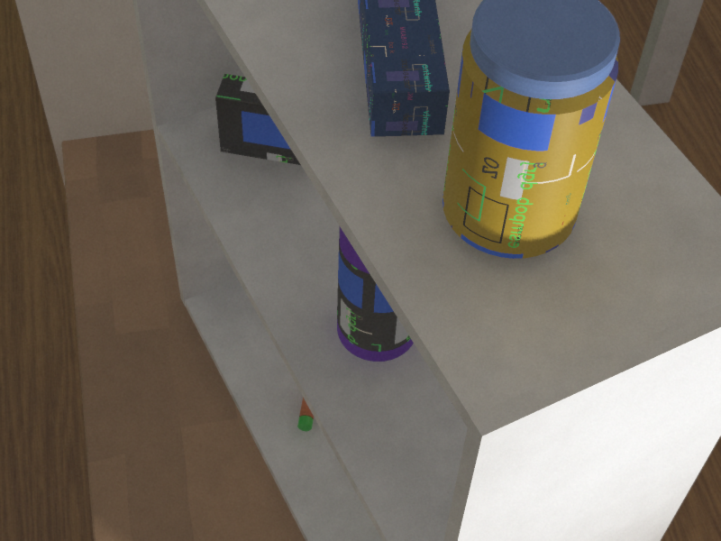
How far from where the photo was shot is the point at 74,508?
6.958ft

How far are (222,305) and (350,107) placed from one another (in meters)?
0.611

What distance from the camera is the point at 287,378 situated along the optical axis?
1.233 metres

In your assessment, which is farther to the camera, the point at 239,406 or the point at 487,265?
the point at 239,406

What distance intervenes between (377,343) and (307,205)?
170mm

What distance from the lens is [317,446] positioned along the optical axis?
1.187 metres

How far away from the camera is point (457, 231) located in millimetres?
643

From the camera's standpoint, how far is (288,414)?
47.55 inches

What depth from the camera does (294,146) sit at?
2.279 feet

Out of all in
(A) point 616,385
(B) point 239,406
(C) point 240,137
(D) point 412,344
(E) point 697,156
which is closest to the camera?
(A) point 616,385

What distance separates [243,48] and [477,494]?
0.309 m

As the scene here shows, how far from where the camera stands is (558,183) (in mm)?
591

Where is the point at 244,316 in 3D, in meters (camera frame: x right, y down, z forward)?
(-0.125, 0.049, 1.278)

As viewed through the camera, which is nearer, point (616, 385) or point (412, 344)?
point (616, 385)

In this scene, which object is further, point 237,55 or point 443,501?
point 443,501

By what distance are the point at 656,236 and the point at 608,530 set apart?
25.4cm

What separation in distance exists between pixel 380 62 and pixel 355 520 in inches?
23.11

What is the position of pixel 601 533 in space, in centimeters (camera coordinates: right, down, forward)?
(16.6, 18.1, 81.2)

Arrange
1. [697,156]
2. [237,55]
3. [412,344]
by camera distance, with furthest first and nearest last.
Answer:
[697,156]
[412,344]
[237,55]

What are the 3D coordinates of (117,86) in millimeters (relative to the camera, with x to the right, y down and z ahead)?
(-285, -216, 1383)

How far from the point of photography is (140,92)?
1399mm

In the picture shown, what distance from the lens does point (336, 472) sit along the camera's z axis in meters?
1.171

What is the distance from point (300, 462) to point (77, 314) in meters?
0.309
